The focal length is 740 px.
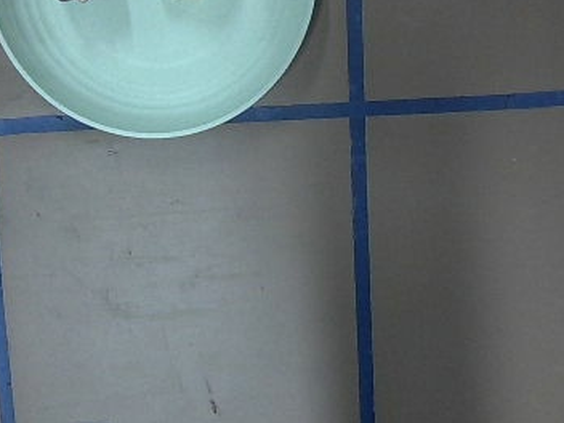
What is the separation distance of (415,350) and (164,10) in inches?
10.88

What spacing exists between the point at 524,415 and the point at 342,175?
20.7cm

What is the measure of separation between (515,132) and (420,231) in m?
0.089

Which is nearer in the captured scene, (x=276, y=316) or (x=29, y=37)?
(x=29, y=37)

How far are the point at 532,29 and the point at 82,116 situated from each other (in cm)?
28.8

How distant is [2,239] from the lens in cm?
48.5

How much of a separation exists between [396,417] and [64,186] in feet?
0.884

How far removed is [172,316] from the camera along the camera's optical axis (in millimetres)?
496

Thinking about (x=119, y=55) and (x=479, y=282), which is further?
(x=479, y=282)

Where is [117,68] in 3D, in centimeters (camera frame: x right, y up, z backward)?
(-10.4, 9.1, -46.4)

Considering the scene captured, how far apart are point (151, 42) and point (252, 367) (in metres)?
0.224

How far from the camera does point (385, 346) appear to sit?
501mm

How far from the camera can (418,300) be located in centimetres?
49.6

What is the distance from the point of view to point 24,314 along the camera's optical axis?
49.4 centimetres

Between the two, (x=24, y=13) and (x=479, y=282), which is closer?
(x=24, y=13)

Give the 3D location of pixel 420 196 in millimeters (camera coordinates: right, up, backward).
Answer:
(90, 10, -485)

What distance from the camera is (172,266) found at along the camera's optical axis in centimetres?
49.0

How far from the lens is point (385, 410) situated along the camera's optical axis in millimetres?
509

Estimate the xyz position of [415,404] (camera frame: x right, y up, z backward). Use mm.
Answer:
(90, -130, -509)

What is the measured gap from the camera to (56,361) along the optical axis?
50.0cm

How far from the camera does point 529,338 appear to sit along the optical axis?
1.647 ft
